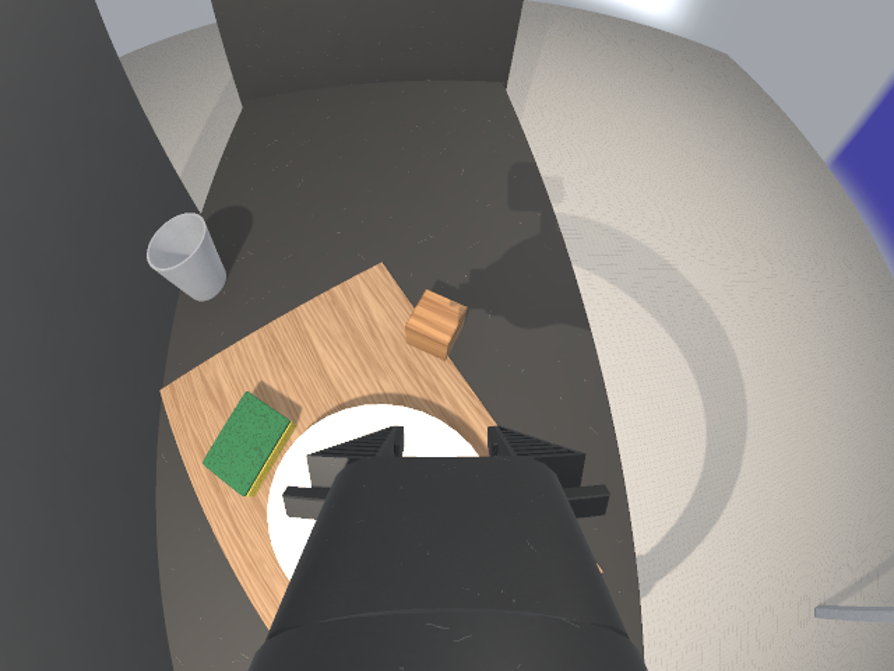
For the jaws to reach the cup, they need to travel 0.33 metres to the left, 0.09 metres up and 0.27 metres forward.
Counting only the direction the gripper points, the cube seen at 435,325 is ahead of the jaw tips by 0.23 metres.
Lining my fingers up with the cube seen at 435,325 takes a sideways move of 0.01 metres to the left.
